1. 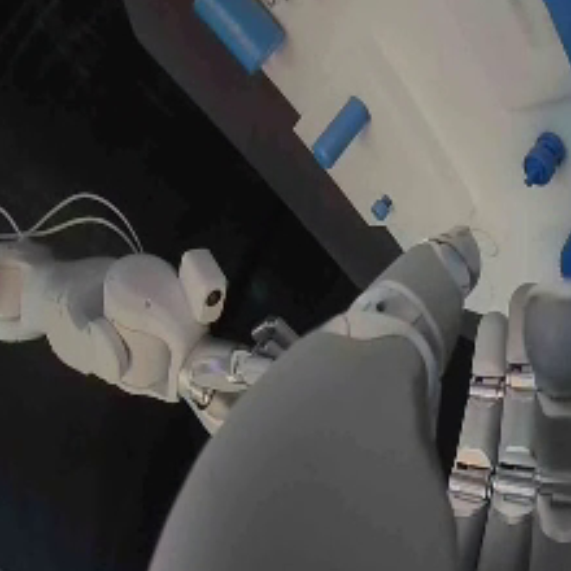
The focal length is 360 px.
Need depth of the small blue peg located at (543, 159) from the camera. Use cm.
11.5
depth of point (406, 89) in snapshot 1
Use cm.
17.9
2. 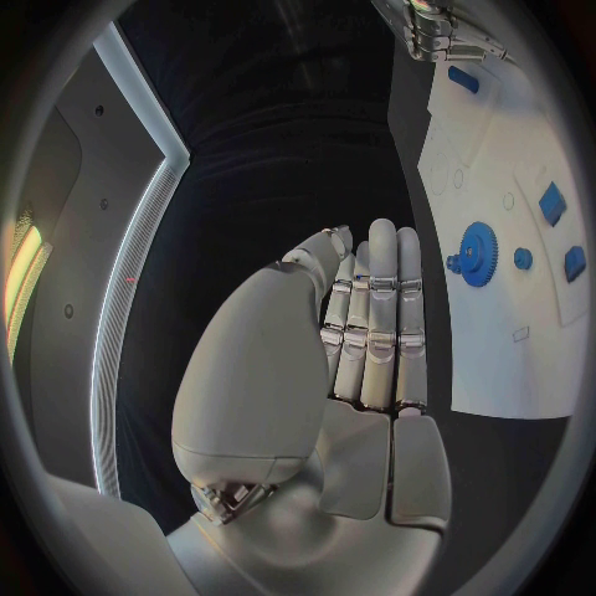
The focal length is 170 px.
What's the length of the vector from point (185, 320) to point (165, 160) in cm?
167.4
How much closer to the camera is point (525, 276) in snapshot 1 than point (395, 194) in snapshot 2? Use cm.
47.9
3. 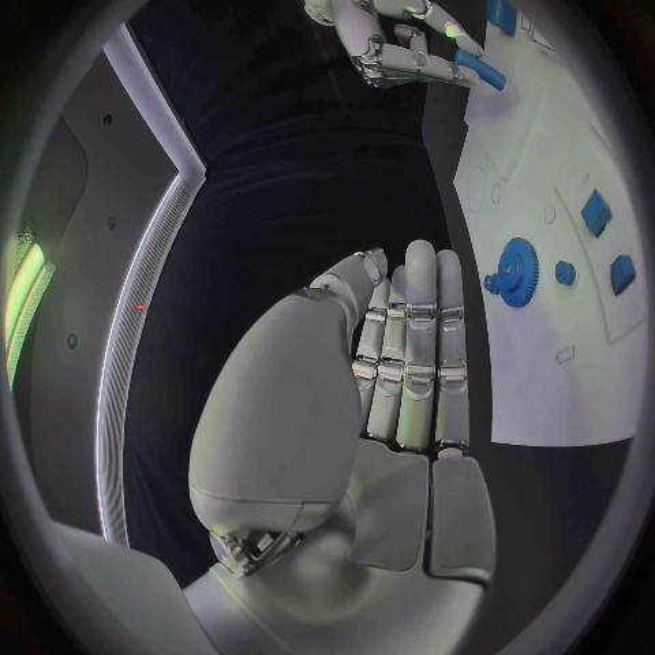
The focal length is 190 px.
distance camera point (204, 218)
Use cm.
117.1
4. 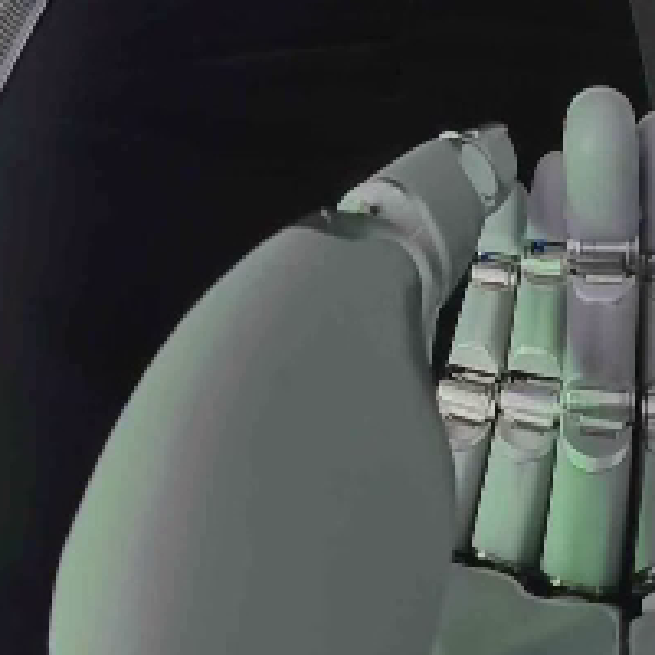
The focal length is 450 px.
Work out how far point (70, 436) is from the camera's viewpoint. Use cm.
92.0
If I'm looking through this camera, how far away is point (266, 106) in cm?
89.8
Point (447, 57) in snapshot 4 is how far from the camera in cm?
77.2
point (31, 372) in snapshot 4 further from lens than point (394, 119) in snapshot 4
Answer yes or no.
yes
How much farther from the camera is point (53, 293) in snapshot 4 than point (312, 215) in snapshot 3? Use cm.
14.7
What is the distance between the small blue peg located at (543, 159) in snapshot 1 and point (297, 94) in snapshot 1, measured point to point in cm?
21.5
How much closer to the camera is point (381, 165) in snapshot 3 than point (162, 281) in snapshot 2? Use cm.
23.8
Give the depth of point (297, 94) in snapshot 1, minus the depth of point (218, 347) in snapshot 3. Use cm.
-56.9
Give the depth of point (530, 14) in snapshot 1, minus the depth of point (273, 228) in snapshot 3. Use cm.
-83.6
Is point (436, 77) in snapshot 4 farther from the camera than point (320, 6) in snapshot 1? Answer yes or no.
yes
